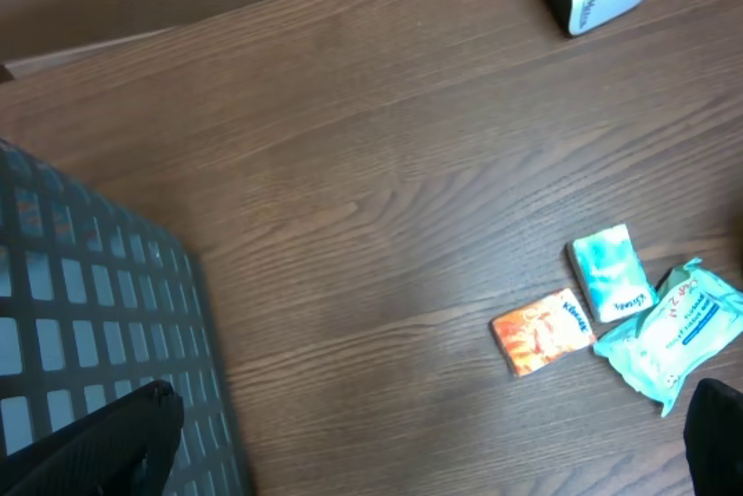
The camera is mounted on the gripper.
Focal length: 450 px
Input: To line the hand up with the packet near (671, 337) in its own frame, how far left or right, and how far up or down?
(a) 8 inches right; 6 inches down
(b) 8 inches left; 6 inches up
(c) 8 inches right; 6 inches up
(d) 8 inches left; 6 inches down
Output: a
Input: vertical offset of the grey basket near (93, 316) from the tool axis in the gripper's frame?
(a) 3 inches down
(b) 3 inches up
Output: a
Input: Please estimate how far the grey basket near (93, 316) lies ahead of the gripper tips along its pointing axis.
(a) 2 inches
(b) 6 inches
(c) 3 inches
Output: b
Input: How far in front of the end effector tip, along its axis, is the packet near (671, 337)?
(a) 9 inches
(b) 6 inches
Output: a
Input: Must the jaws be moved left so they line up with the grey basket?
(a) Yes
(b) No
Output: a
